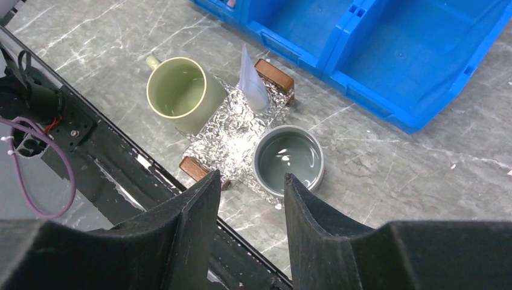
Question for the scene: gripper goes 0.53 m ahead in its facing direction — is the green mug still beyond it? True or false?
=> false
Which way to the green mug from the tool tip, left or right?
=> Left, judging by the image.
